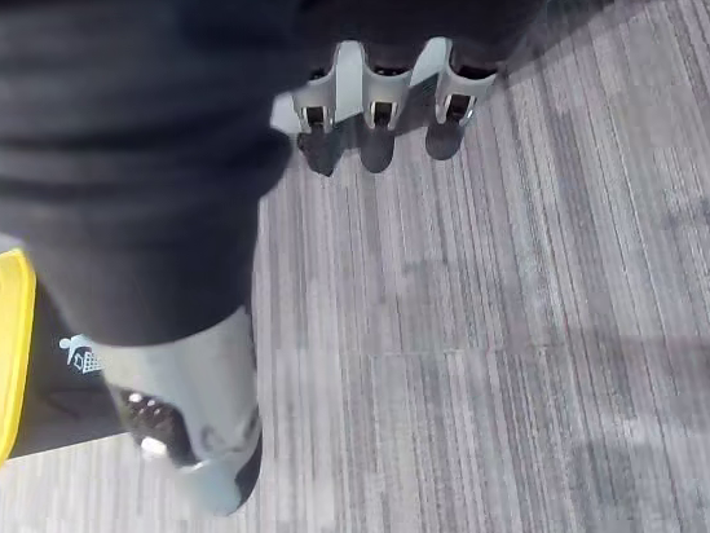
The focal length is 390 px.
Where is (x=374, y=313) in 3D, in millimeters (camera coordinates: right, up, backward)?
(34, -85, -713)

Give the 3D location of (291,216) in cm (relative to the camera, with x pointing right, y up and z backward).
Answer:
(-14.4, 11.3, -87.2)

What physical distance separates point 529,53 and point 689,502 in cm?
65.5

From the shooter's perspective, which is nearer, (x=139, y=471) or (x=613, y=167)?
(x=613, y=167)

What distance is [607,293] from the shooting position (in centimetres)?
54.2

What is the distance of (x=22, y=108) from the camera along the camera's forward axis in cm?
3.7

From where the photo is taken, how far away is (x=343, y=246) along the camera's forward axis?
2.555 feet

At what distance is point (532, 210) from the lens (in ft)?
2.01

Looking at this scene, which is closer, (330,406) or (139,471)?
(330,406)

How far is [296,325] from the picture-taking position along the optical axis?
2.628ft

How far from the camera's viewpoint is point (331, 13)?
0.05 m

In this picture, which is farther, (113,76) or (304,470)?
(304,470)

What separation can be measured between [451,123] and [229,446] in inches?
5.05

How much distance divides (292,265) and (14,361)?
494mm

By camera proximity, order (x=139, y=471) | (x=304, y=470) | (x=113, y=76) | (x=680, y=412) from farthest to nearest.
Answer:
(x=139, y=471) > (x=304, y=470) > (x=680, y=412) > (x=113, y=76)

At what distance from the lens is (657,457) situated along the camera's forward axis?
48.2cm

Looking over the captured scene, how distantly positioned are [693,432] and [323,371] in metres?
0.53

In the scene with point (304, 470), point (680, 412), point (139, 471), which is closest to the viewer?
point (680, 412)

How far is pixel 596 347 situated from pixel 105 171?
61.3 centimetres

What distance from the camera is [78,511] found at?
41.77 inches

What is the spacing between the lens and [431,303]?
663mm

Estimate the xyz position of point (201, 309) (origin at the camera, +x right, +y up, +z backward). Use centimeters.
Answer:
(-2.1, -0.6, -5.2)

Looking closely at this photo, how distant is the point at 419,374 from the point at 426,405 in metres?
0.05
